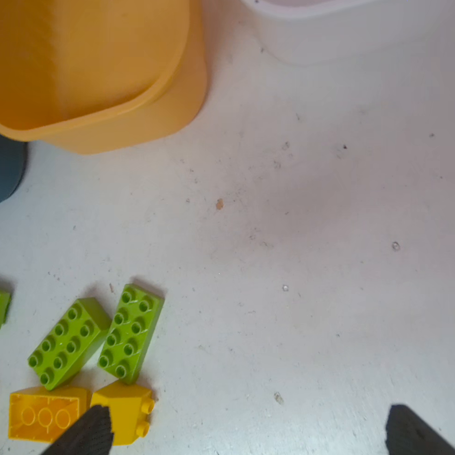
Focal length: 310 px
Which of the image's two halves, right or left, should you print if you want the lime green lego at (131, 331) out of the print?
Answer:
Right.
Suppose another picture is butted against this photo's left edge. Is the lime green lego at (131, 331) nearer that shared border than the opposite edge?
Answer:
Yes.
